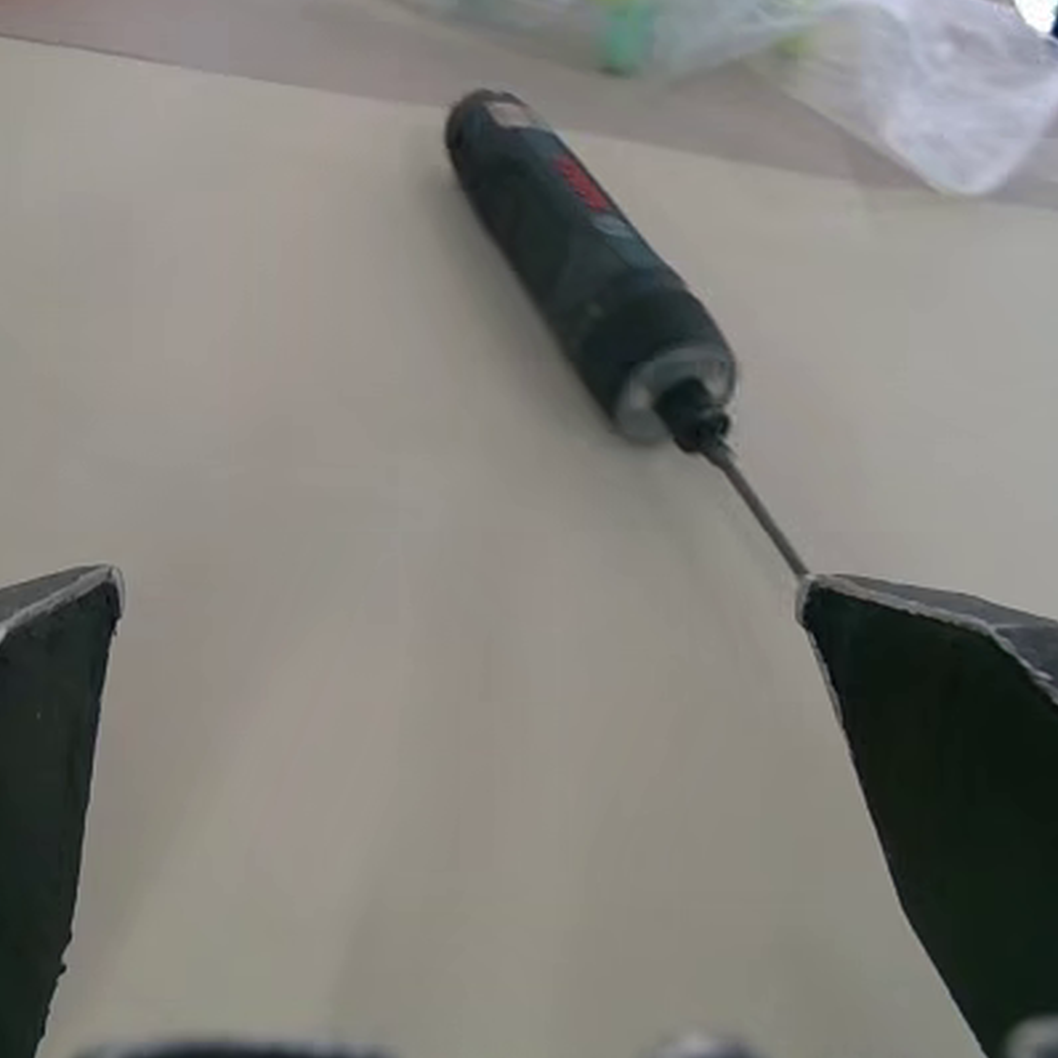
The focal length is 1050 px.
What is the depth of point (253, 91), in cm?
41.2
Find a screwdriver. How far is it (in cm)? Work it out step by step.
Pixel: (649, 354)
Edges: (580, 373), (695, 296)
Apparent size = √((695 − 580)² + (373 − 296)²) = 138 px
True size ≈ 3.8 cm
Depth = focal length × true size / apparent size = 1050 × 3.8 / 138 = 28.9 cm
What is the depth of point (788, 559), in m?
0.26
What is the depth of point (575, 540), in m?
0.26
